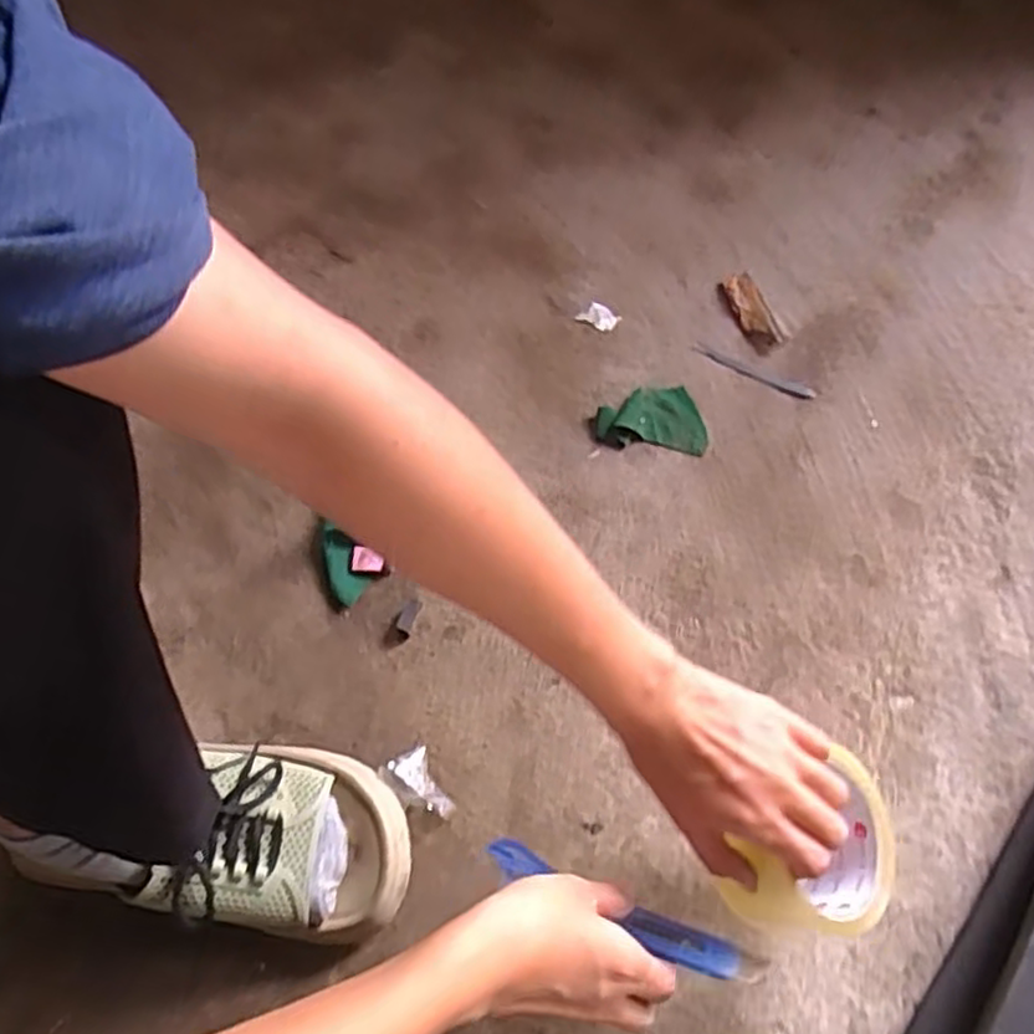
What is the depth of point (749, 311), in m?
0.70
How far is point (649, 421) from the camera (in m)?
0.65
